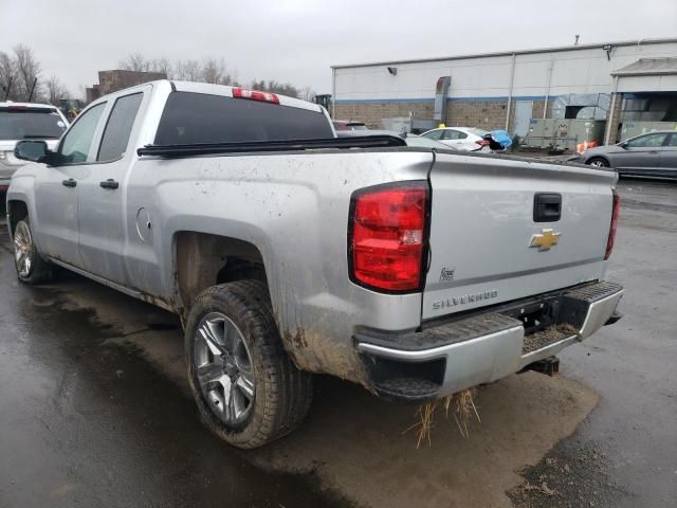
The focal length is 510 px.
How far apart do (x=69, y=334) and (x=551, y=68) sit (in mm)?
29631

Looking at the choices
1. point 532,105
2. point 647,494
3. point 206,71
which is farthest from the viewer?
point 206,71

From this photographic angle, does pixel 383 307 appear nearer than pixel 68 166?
Yes

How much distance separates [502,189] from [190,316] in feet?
5.80

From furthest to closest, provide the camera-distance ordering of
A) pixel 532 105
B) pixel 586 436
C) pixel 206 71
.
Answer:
1. pixel 206 71
2. pixel 532 105
3. pixel 586 436

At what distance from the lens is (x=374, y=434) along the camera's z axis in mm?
2869

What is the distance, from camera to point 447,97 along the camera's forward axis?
106 feet

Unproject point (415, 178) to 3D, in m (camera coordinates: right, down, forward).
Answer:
(0.29, -0.29, 1.95)

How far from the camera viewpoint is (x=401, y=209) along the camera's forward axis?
6.34ft

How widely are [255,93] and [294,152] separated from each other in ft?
6.76

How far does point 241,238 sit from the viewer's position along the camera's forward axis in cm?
244

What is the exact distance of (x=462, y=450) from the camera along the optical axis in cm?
275

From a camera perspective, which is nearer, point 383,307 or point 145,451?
point 383,307

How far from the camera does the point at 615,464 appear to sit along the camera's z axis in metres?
2.64

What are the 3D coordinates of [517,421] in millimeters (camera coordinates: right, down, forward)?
(1062, 993, 3035)

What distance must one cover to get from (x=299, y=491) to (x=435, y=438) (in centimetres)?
84

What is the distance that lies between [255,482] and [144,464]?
588 millimetres

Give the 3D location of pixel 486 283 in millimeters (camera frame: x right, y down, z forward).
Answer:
(659, 130, 2289)

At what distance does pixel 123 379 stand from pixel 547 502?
2.66m

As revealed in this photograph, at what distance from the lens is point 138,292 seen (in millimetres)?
3570

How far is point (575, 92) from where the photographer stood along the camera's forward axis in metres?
27.4

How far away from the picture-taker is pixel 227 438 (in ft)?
8.77
